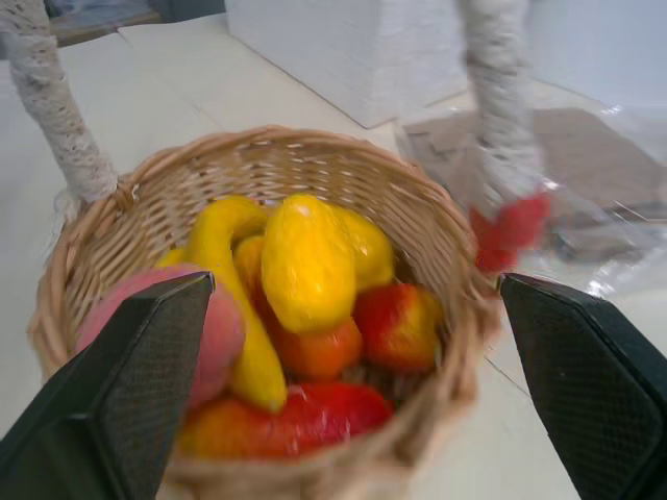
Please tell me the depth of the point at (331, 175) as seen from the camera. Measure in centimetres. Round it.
The depth is 26 cm.
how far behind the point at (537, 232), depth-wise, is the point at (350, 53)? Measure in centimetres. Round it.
That's about 30 cm.
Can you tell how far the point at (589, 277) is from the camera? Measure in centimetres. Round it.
Maybe 29 cm.
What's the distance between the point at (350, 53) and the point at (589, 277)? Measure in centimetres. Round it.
31 cm or so.
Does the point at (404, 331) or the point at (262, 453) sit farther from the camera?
I'd go with the point at (404, 331).
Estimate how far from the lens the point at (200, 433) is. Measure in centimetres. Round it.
16 cm, roughly.
